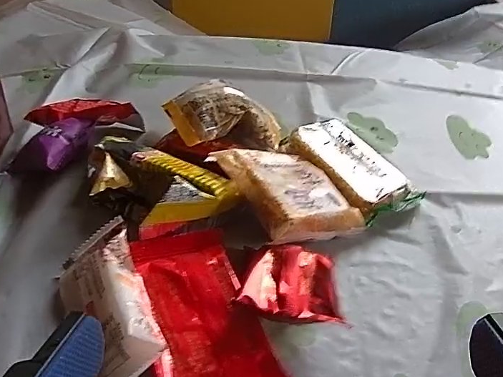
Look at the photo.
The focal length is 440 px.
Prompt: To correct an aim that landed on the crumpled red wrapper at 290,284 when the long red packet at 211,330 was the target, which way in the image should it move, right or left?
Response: left

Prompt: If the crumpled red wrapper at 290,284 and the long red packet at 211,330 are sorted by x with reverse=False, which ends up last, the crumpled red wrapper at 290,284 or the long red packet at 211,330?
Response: the crumpled red wrapper

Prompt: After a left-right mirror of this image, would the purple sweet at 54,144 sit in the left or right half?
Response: right

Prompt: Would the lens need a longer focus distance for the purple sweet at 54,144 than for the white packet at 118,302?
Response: yes

